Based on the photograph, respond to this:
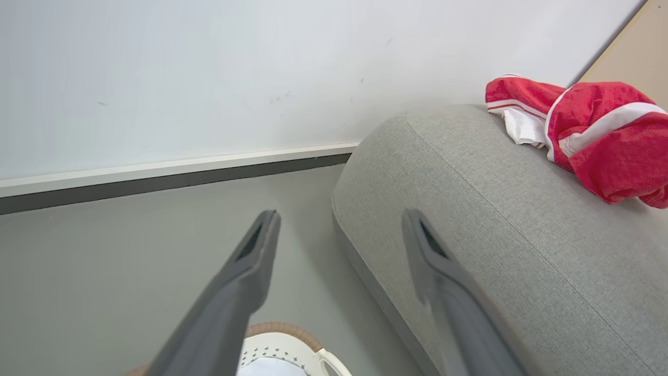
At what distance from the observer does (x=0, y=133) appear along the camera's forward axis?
0.394 meters

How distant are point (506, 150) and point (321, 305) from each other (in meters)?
0.399

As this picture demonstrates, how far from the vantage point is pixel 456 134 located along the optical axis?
43.6 centimetres

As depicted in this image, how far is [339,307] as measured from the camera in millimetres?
558

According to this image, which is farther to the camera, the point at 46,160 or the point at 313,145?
the point at 313,145

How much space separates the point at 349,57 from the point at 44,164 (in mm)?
562

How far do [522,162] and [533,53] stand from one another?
824 mm

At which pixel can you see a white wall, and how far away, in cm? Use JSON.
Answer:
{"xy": [185, 52], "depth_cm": 45.4}

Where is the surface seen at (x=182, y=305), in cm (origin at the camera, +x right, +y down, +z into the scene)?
(-24.0, 18.5, 46.9)

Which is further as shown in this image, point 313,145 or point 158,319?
point 313,145

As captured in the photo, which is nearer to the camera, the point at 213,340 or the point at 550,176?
the point at 213,340

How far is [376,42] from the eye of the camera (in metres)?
0.631

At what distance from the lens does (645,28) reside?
107.1 cm

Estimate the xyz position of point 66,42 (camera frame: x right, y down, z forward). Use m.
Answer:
(-0.337, -0.184, 0.368)

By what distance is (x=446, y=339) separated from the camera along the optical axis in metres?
0.067

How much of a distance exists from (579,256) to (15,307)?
0.720 meters

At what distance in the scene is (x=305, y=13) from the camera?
507 millimetres

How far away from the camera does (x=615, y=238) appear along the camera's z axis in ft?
1.152
